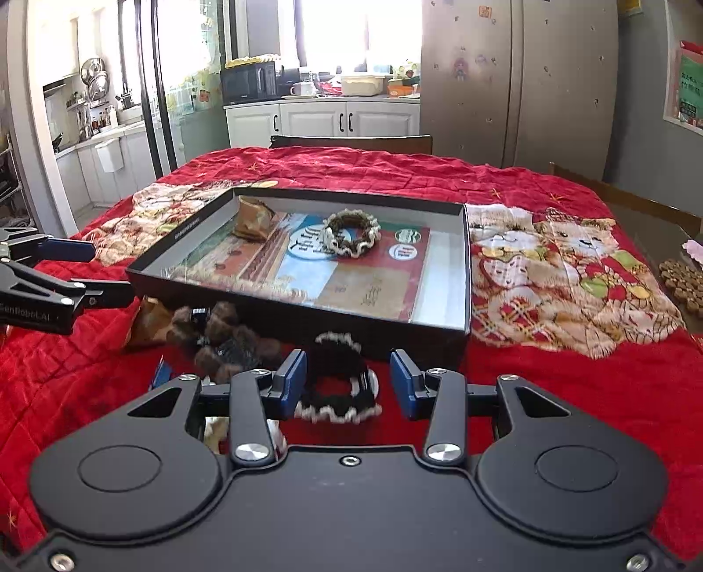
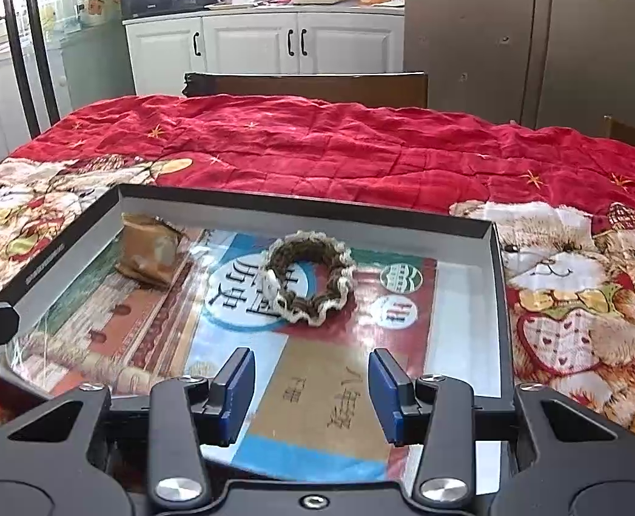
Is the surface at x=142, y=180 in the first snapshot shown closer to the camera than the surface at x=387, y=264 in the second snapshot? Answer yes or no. no
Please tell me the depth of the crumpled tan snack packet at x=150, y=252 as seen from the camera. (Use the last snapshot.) about 305mm
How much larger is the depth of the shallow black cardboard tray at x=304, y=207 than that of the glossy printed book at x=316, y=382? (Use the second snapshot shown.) about 97mm
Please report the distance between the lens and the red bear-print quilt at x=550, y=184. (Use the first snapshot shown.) about 524mm
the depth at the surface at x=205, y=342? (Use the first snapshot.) about 222mm
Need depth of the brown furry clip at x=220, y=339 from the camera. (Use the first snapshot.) about 216mm
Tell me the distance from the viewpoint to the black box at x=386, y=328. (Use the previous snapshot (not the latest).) about 211mm
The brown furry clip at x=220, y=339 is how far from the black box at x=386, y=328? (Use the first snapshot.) about 116mm
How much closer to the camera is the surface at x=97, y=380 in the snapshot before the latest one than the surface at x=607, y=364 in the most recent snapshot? 34mm
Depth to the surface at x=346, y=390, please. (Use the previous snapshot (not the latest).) about 207mm
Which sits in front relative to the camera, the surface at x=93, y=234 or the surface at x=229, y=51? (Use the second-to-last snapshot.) the surface at x=93, y=234
